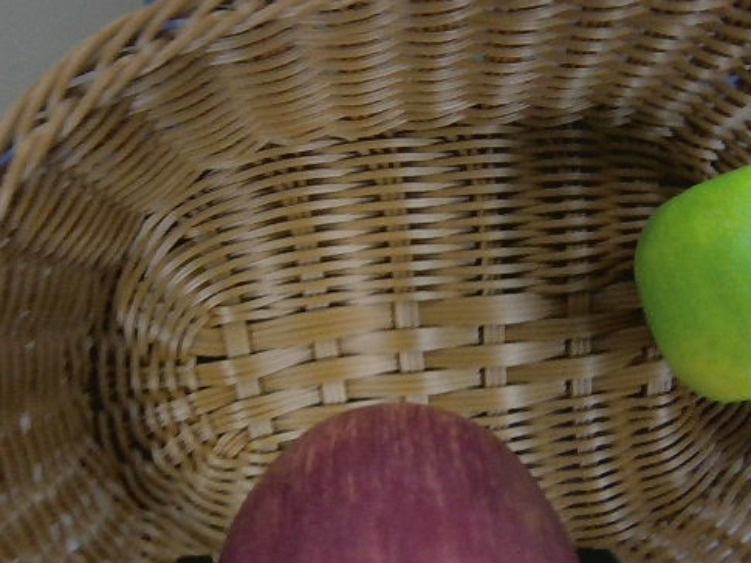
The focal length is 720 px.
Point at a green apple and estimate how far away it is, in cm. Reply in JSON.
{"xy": [731, 259], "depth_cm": 21.9}
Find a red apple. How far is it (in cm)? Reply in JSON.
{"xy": [398, 556], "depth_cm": 13.1}
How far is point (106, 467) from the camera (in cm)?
25.2
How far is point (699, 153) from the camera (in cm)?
27.6
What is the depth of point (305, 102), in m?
0.234
